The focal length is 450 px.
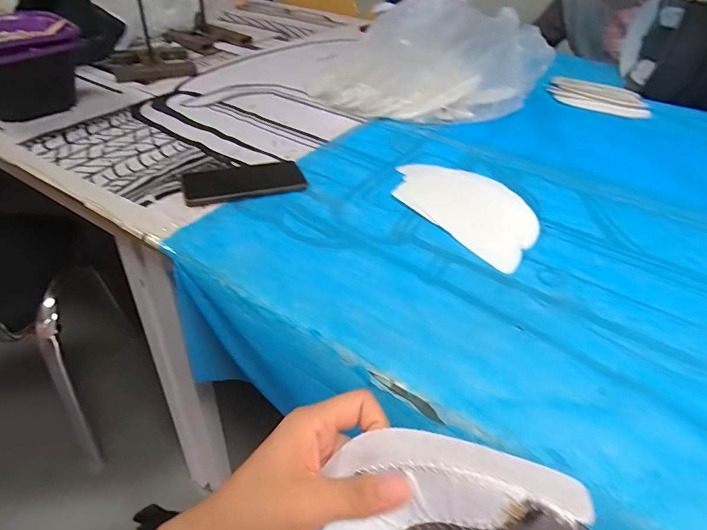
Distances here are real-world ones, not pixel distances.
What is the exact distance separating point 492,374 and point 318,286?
0.606 ft

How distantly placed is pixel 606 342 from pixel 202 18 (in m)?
1.249

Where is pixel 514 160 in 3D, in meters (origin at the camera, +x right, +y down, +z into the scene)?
(0.254, -0.166, 0.730)

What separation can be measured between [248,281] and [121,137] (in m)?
0.439

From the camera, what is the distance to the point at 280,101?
0.871 m

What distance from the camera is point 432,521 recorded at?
10.34 inches

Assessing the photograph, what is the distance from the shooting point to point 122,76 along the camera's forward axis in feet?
3.152

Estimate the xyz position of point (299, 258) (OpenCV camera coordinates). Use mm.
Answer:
(-61, -7, 498)

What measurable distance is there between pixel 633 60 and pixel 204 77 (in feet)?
3.259

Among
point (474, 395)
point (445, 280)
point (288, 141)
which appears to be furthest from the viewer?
point (288, 141)

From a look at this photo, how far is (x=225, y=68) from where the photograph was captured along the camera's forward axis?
3.298ft

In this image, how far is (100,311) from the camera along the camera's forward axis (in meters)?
1.363

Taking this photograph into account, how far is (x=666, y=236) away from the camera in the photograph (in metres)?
0.598

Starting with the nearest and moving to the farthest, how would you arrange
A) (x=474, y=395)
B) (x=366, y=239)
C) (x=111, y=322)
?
1. (x=474, y=395)
2. (x=366, y=239)
3. (x=111, y=322)

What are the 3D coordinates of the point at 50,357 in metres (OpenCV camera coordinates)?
(-0.650, 0.197, 0.927)

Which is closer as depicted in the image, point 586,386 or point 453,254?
point 586,386

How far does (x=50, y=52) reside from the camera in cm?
76.8

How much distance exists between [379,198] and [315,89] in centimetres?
38.5

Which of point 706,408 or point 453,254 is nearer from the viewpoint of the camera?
point 706,408

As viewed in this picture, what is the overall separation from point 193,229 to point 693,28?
99.6 cm

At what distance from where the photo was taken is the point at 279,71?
1.047 m

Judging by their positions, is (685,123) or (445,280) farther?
(685,123)

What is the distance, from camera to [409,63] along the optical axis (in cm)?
77.2
